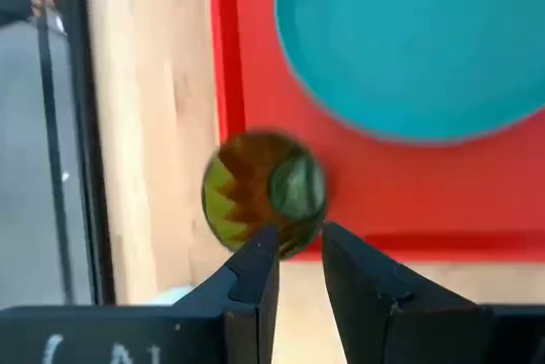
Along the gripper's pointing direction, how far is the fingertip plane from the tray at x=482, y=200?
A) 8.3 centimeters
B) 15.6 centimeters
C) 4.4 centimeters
B
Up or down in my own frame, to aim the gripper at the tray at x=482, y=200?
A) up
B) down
B
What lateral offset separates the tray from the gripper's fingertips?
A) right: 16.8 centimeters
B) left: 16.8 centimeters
A
